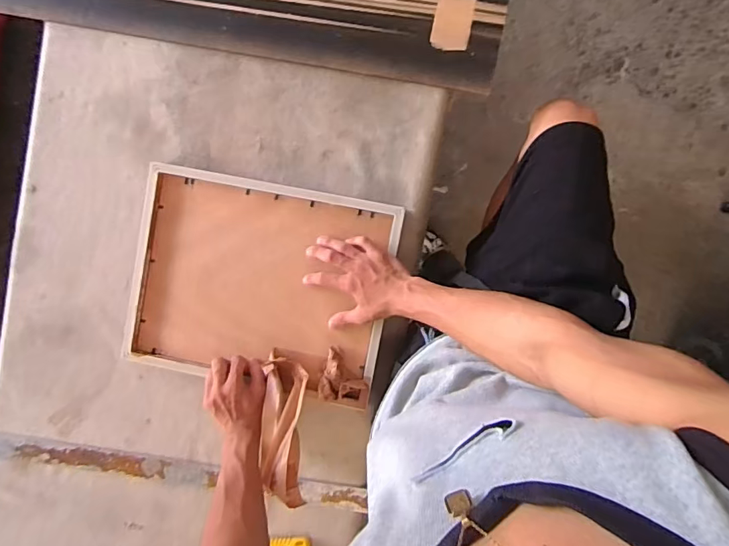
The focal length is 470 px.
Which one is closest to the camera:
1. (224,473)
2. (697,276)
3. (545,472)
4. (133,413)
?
(545,472)

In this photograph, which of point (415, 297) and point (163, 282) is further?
point (163, 282)

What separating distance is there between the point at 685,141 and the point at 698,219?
231 millimetres

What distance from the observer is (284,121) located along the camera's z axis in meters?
0.687

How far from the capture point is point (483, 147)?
4.643 ft

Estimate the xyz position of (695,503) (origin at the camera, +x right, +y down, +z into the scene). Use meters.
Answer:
(0.137, 0.096, 0.196)

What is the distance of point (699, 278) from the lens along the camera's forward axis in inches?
54.95

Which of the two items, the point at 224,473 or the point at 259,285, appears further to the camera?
the point at 259,285

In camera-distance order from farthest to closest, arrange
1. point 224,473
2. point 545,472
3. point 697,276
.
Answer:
point 697,276 > point 224,473 > point 545,472

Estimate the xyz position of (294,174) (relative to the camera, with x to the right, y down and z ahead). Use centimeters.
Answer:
(-10.4, -14.6, 69.6)

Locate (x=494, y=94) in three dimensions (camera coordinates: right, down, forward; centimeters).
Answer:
(38.4, -52.9, 138.9)

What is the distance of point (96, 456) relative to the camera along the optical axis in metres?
0.738

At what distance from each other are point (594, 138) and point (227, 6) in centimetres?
55.3

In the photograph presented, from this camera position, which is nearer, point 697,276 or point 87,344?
point 87,344

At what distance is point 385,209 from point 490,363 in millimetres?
277

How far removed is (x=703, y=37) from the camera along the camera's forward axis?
1.395 meters

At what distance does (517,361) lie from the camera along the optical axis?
0.451 meters

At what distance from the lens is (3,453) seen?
738 mm

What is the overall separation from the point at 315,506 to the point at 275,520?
6.6 cm

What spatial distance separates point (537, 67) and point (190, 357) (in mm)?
1249

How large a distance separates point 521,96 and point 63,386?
1346 millimetres

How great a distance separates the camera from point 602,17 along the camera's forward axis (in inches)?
53.92

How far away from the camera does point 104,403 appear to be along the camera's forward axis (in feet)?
2.404
